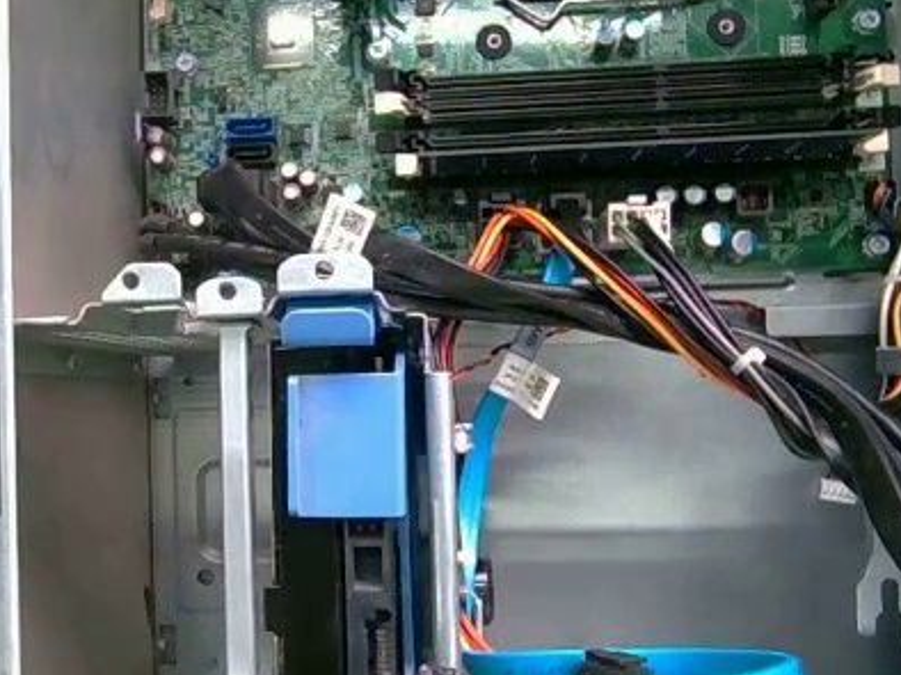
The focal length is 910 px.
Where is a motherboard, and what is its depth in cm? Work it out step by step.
Pixel: (435, 19)
Edges: (145, 43), (890, 43)
Span in pixels = 890 - 145 = 745 px
Physical span ≈ 24.4 cm
Depth = focal length · physical span / span in pixels = 910 · 24.4 / 745 = 29.8 cm
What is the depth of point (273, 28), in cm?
30.8
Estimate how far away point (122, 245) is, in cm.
28.7
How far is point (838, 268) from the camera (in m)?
0.29
